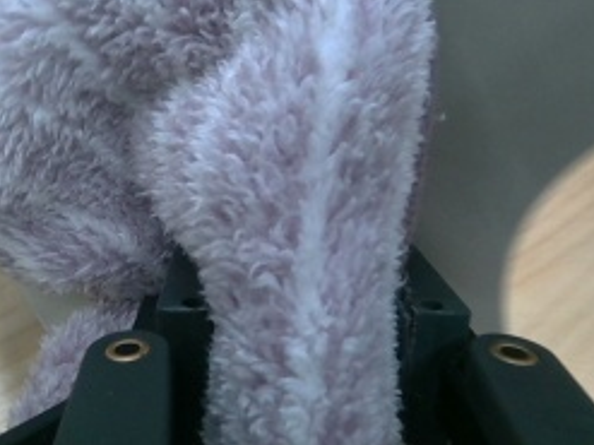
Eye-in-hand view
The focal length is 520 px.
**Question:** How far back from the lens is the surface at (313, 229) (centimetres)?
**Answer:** 7.3 cm

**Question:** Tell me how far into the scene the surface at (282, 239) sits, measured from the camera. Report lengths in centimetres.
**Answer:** 7.3 cm

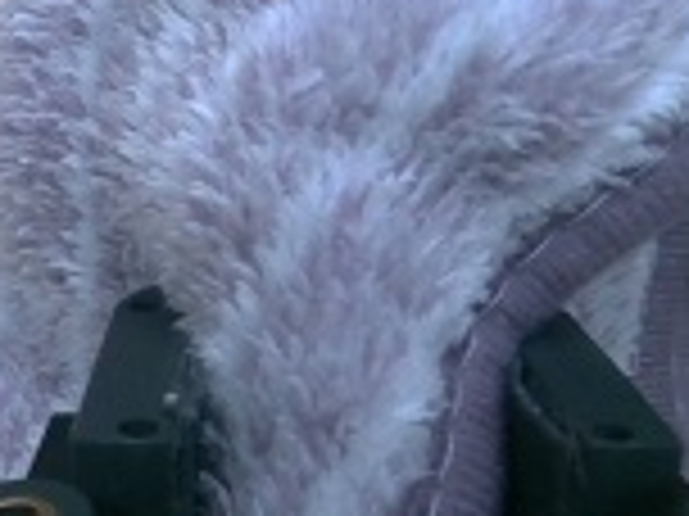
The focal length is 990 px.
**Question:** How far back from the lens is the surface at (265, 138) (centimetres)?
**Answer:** 9.5 cm

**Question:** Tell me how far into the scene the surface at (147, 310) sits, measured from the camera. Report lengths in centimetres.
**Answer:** 9.7 cm

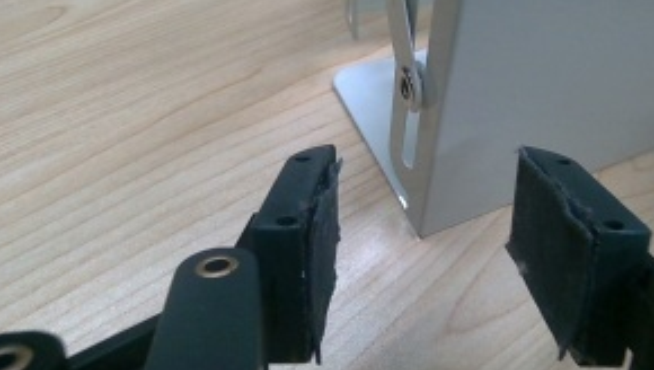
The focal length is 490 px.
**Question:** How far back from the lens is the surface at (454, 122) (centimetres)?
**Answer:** 13.1 cm

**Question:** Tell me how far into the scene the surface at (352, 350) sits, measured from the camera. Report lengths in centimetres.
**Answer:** 13.2 cm

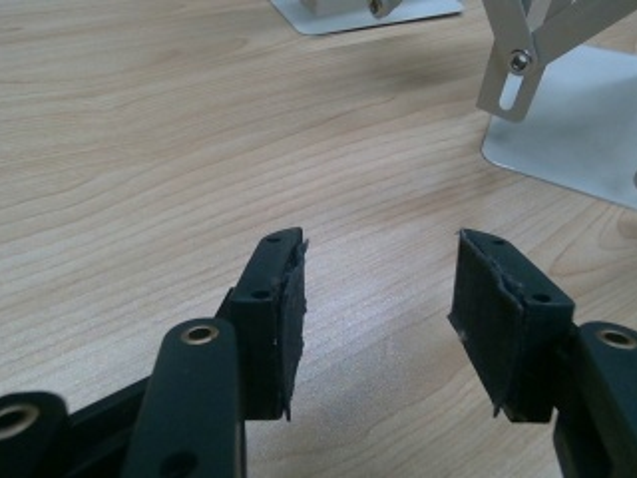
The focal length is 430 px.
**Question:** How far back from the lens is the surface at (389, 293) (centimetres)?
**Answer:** 15.3 cm

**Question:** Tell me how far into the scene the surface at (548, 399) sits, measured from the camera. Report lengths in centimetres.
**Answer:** 6.4 cm

